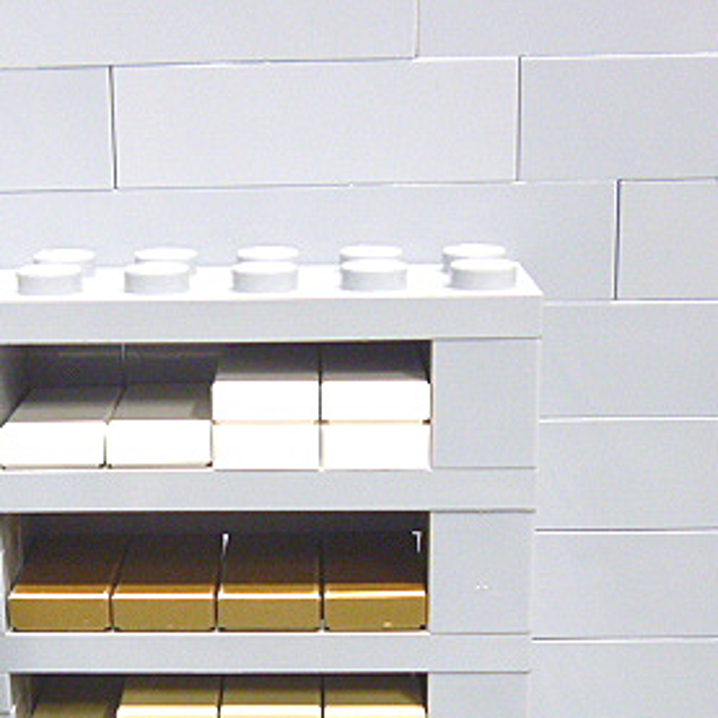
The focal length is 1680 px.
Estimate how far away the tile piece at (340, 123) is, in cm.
13.6
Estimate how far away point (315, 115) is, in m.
0.132
